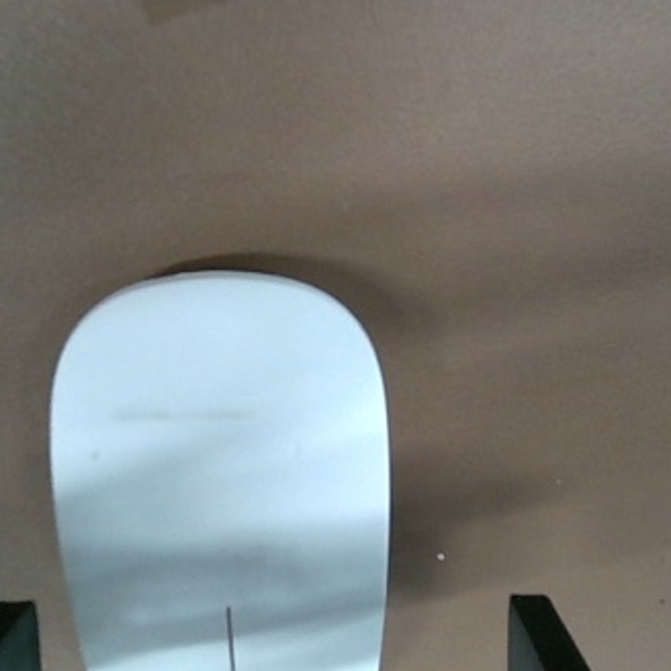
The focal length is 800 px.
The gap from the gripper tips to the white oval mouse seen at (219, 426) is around 0.05 meters.
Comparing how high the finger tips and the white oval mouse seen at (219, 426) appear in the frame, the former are lower.
